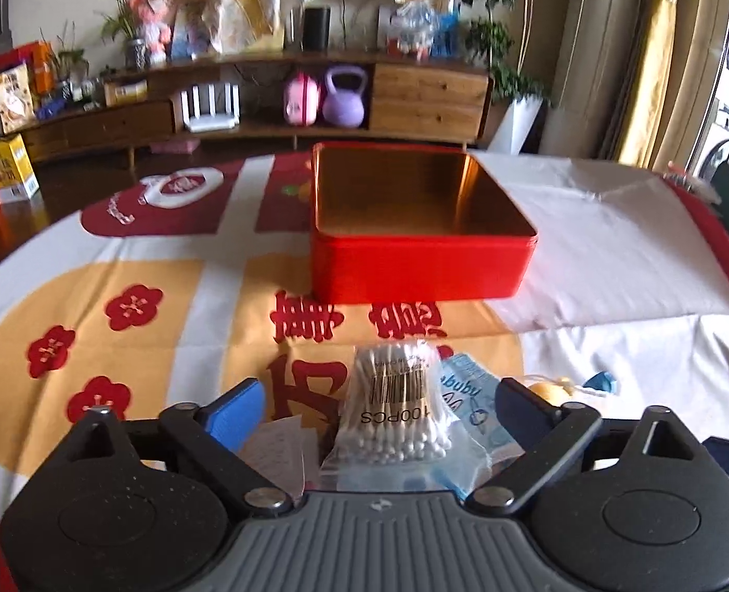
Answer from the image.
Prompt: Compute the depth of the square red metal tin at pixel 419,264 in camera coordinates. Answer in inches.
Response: roughly 11.0 inches

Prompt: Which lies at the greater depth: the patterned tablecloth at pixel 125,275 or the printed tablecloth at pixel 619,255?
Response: the printed tablecloth

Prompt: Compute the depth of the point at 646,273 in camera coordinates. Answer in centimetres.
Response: roughly 36.8 centimetres

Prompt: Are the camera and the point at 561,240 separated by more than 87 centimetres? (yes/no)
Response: no

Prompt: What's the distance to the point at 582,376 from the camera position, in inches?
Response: roughly 9.9 inches

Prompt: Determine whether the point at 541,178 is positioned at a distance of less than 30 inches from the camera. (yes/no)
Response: yes

